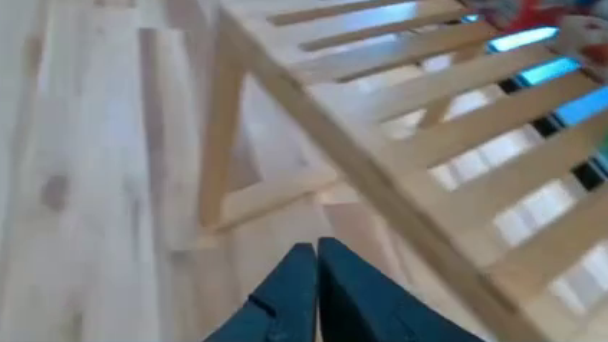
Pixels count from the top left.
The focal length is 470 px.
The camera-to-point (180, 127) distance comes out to 15.6in.
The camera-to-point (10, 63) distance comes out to 15.7in.
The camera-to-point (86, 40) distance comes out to 17.5in.
